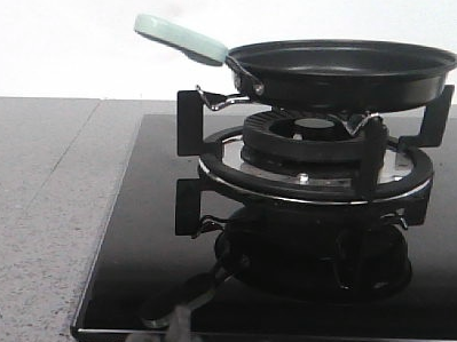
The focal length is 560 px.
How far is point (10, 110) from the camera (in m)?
0.646
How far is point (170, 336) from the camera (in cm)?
12.4
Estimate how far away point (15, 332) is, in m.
0.257
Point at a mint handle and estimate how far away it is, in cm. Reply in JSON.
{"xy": [181, 37], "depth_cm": 35.3}
